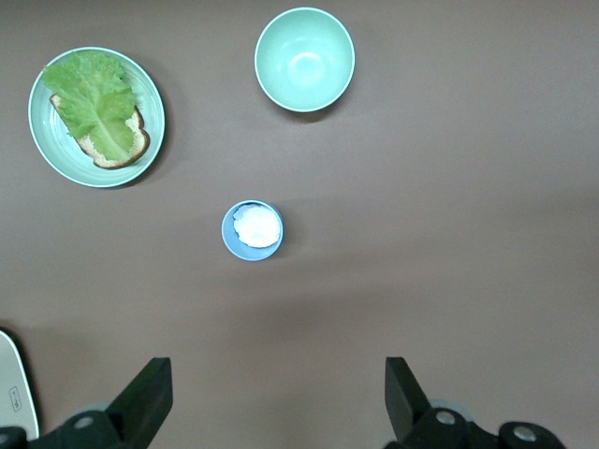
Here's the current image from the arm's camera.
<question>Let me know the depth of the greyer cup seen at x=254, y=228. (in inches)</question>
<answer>20.8</answer>
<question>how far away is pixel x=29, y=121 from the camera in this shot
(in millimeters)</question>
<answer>542</answer>
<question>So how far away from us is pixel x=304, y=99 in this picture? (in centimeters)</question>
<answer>52.8</answer>
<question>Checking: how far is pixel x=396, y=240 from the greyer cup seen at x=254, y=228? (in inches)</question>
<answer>8.8</answer>
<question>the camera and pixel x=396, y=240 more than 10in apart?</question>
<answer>Yes.</answer>
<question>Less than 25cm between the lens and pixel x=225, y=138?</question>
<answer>No.</answer>
